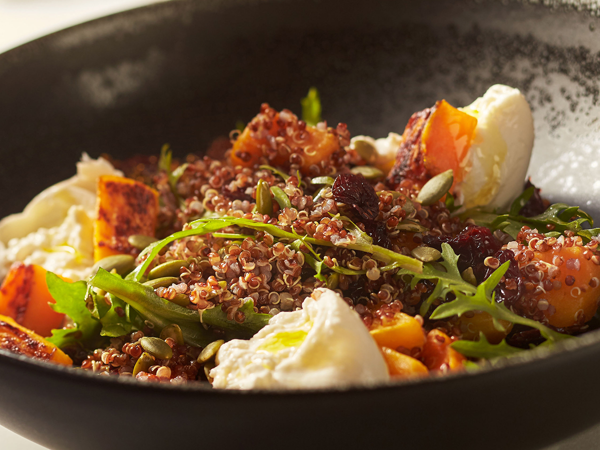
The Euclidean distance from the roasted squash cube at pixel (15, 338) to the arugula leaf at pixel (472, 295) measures 121 millimetres.
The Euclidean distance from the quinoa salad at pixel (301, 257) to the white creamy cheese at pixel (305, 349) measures 34 millimetres.
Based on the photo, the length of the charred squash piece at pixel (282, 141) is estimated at 32 millimetres.
